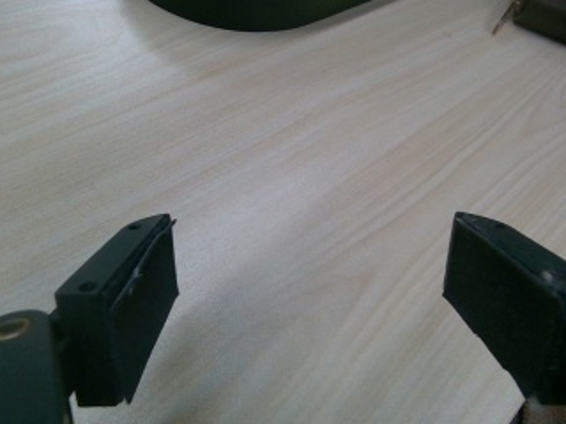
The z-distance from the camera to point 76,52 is 7.0 in.
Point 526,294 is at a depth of 2.8 in.
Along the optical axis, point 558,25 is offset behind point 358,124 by 2.9 in.
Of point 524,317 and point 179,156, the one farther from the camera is point 179,156.
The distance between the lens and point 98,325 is 2.5 in.
